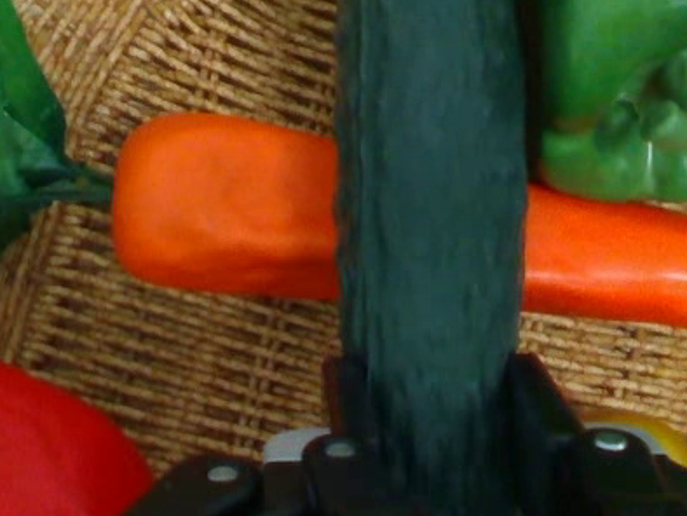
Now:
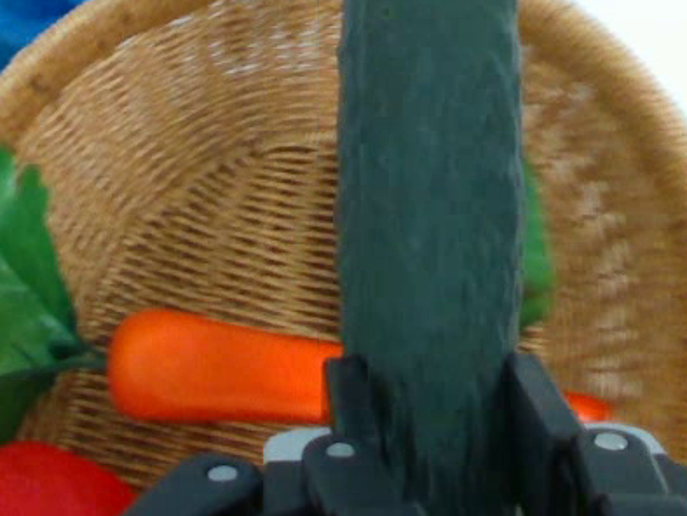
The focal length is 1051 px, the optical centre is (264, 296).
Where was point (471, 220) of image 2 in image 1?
moved
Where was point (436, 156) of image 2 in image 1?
moved
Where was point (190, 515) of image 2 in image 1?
on the gripper
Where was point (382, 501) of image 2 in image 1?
on the gripper
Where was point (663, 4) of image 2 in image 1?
out of view
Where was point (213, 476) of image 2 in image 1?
on the gripper
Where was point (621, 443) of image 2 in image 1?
on the gripper
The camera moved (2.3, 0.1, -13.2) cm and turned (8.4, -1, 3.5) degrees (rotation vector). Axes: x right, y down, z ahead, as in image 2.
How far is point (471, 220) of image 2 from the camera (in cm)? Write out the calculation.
In image 1: it moved, so can't triangulate
Estimated depth: about 16.5 cm
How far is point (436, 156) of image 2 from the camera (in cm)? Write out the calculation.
In image 1: it moved, so can't triangulate
Estimated depth: about 16.5 cm
